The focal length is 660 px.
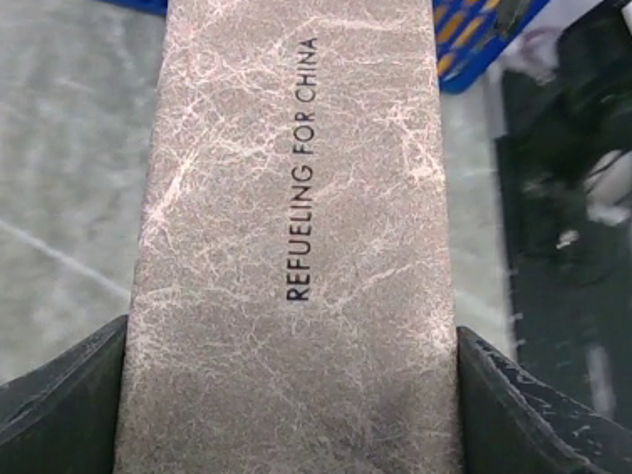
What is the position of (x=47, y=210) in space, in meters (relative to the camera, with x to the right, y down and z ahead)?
(-0.173, -0.017, 0.426)

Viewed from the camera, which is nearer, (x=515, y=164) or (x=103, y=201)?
(x=103, y=201)

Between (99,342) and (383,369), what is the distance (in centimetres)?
5.4

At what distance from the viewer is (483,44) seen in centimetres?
52.6

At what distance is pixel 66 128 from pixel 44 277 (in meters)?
0.115

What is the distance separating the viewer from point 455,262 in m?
0.497

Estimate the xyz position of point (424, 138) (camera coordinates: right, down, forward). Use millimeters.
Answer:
(24, -22, 147)

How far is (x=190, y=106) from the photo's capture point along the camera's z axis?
148 millimetres

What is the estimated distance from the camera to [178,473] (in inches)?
4.53

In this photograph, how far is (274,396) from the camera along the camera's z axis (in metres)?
0.121

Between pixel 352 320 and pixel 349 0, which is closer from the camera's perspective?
pixel 352 320

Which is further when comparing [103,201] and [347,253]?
[103,201]

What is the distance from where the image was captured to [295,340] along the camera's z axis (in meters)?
0.126

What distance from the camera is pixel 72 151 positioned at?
453mm

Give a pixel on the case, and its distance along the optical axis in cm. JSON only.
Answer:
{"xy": [287, 240], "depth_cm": 13.5}

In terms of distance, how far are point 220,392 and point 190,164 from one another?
0.162 ft

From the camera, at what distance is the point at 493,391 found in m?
0.103

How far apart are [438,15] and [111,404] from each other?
0.459 m
